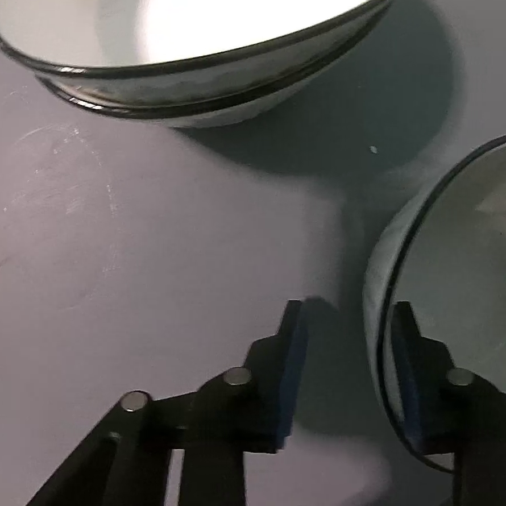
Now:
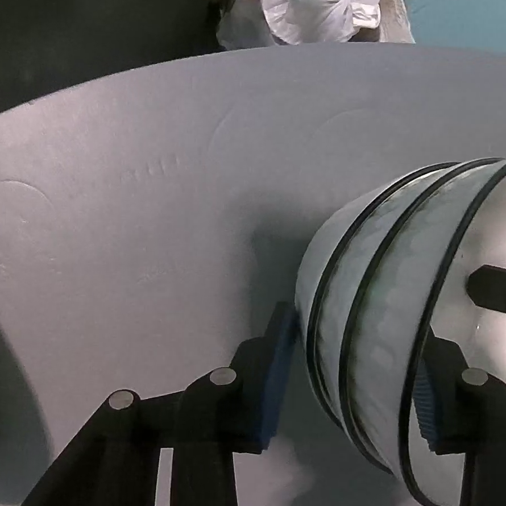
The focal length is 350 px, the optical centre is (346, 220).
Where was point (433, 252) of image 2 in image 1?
moved
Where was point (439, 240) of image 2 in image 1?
moved
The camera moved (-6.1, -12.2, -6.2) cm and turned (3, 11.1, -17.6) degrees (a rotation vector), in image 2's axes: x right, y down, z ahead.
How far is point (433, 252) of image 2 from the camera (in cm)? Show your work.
Match in image 1: it moved, so can't triangulate
Estimated depth ≈ 7.5 cm
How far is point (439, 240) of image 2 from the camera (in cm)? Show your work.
Match in image 1: it moved, so can't triangulate
Estimated depth ≈ 7.5 cm
